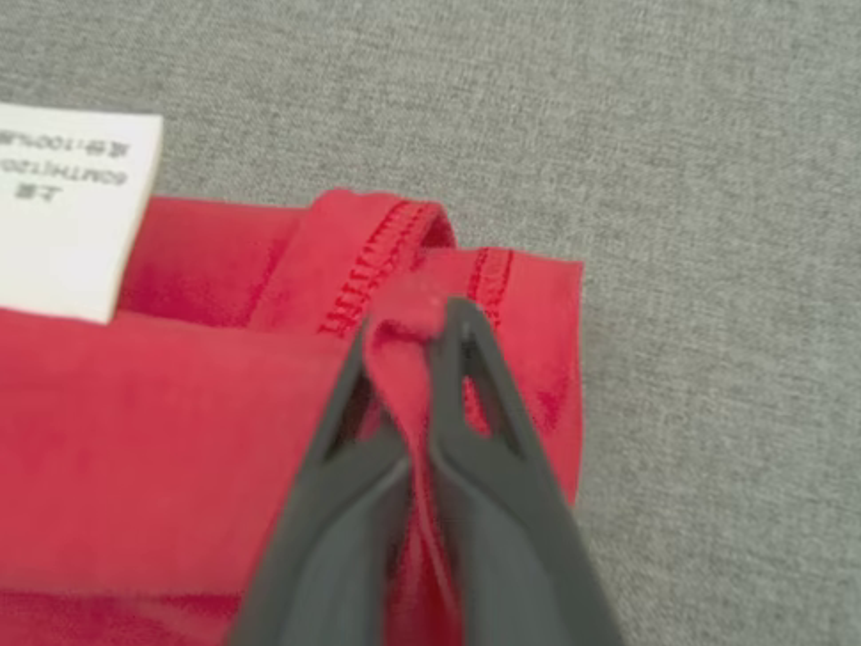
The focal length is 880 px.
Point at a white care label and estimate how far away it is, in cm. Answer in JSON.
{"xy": [31, 213], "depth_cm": 11.5}
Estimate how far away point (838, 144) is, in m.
0.188
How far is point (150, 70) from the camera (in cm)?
20.0
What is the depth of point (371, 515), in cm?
7.3
